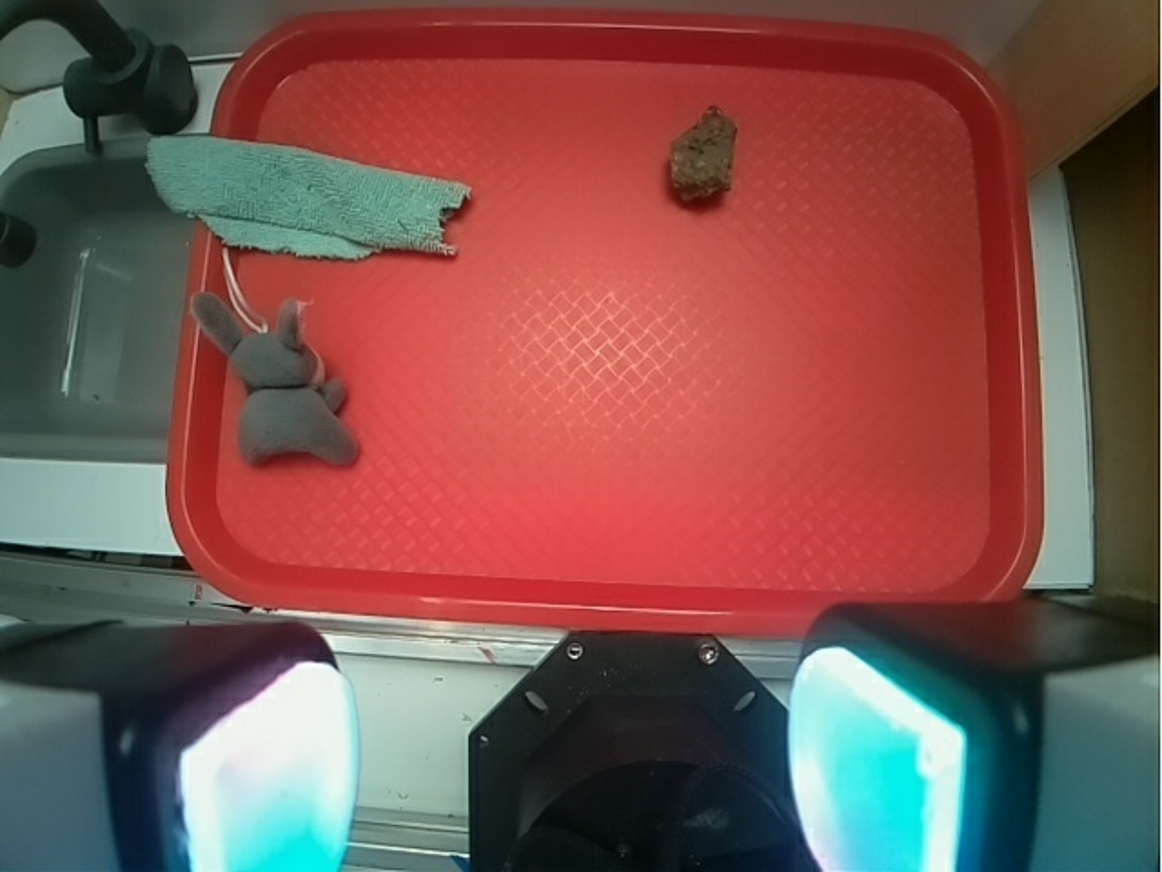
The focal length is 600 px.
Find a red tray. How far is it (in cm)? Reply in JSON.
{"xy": [600, 589], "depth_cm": 27.5}
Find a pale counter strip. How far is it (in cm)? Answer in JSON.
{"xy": [456, 644], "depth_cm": 28.2}
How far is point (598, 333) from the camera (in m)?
0.290
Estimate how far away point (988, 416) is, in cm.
27.6
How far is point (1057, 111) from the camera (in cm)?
25.0
